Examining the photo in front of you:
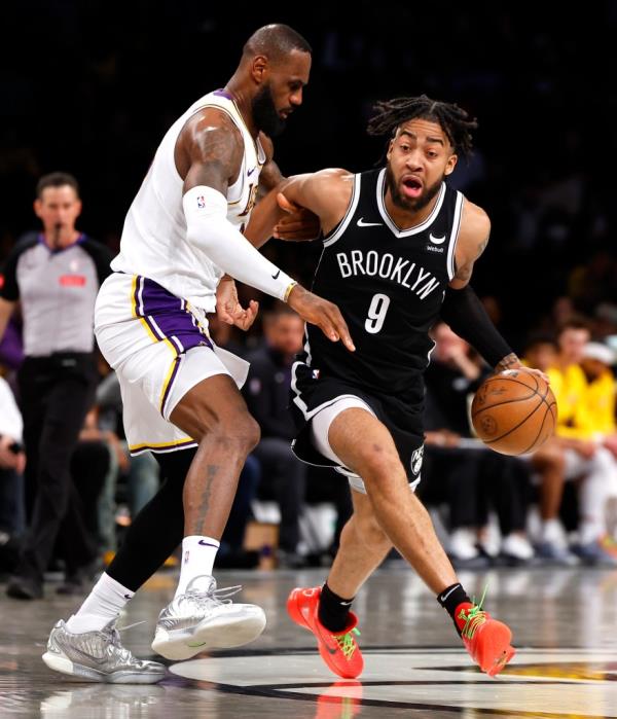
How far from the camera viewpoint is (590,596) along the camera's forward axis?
1694 centimetres

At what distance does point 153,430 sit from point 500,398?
146cm

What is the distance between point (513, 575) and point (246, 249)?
1203 centimetres

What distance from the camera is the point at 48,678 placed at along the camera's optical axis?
9141 mm

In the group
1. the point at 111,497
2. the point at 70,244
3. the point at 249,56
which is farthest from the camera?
the point at 111,497

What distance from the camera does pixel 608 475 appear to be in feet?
76.8

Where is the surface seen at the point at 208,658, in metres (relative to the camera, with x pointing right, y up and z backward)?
(-0.36, -1.08, -10.44)

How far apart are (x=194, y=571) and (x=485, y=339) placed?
7.83 ft

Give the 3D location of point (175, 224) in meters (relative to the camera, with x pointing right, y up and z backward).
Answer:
(-0.42, 0.42, -9.09)

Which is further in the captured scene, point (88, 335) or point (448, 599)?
point (88, 335)

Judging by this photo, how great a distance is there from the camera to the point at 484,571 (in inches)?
834

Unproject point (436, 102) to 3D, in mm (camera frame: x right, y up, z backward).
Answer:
(436, 876, -9875)

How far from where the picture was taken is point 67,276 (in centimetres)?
1547

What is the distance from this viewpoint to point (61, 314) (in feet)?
50.8

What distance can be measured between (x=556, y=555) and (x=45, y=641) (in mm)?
12315

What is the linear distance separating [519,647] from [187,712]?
4.24m

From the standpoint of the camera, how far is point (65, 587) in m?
15.4

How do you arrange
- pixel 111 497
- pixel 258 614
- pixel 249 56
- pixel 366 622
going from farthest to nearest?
1. pixel 111 497
2. pixel 366 622
3. pixel 249 56
4. pixel 258 614

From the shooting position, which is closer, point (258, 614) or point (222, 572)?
point (258, 614)

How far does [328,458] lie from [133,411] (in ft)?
2.51

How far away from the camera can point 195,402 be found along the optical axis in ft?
28.3

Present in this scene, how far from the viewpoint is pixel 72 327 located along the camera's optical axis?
15.5 m
